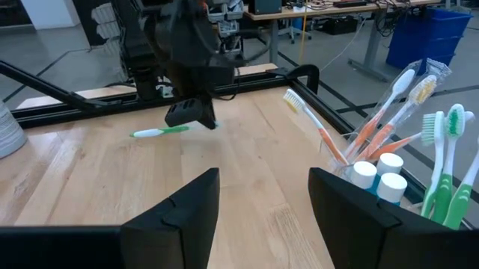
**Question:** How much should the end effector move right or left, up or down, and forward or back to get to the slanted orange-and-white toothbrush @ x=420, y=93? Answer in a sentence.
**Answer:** The slanted orange-and-white toothbrush @ x=420, y=93 is 183 mm right, 8 mm up and 160 mm forward.

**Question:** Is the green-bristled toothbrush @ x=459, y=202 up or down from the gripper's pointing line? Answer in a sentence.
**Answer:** For pointing at the green-bristled toothbrush @ x=459, y=202, the required vertical shift in the end effector's frame is down.

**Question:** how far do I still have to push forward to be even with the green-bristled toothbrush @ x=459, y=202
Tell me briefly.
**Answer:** 79 mm from the fingertips.

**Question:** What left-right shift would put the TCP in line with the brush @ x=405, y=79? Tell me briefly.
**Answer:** Just about 191 mm right.

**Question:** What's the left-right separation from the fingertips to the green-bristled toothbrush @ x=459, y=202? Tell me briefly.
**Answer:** About 183 mm right.

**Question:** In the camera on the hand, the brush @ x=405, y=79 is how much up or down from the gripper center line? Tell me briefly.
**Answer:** Approximately 17 mm up.

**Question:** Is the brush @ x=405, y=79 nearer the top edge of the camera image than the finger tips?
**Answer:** Yes.

